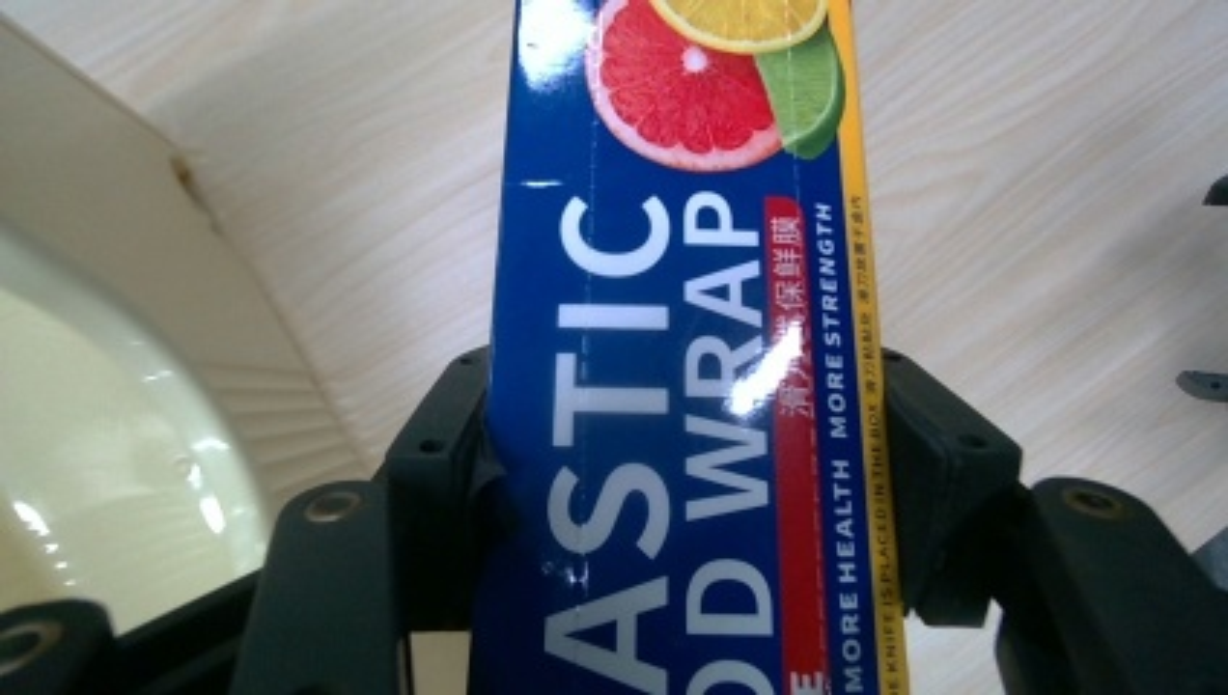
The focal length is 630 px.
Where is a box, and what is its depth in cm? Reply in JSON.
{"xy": [682, 375], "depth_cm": 8.6}
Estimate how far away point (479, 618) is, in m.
0.08
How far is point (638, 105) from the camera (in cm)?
9.7
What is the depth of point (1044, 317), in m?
0.34
